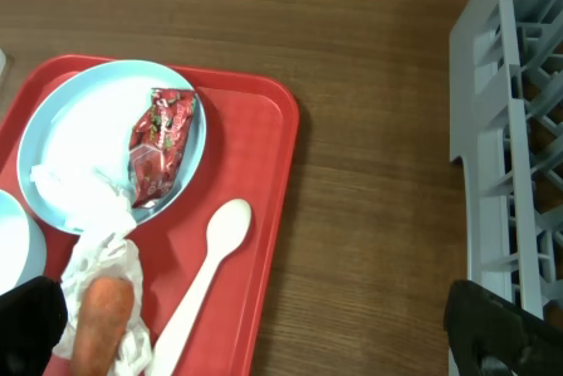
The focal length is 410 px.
> Does dragging the red wrapper rightward take it away from the middle of the image?
no
> Would you need to subtract from the red wrapper's x-coordinate to reach the centre's x?
no
